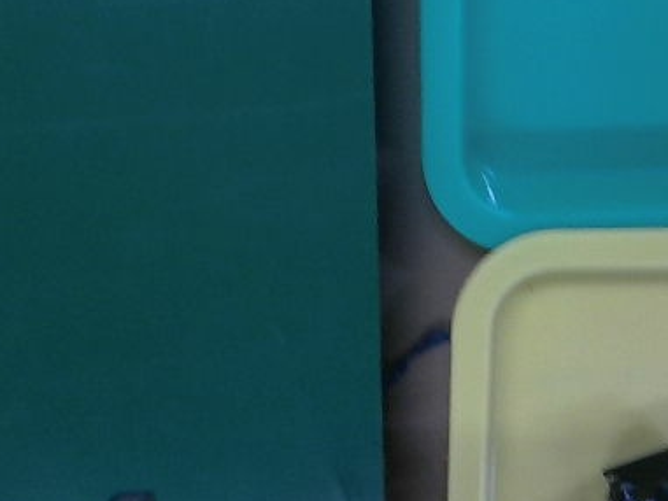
Which is closer: pixel (369, 351), pixel (639, 477)?
Answer: pixel (369, 351)
Which is closer: pixel (447, 316), pixel (339, 261)?
Answer: pixel (339, 261)
Which is closer: pixel (428, 449), pixel (241, 274)?
Answer: pixel (241, 274)
